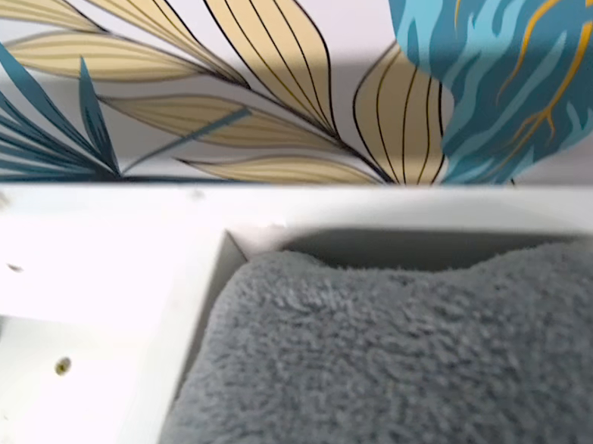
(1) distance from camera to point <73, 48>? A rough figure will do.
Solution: 0.49 m
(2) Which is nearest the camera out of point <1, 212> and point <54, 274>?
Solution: point <1, 212>
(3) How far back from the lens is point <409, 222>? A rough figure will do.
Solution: 0.12 m
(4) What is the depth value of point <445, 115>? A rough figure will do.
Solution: 0.44 m
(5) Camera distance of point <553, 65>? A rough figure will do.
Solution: 0.38 m
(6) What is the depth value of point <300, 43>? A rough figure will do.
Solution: 0.42 m
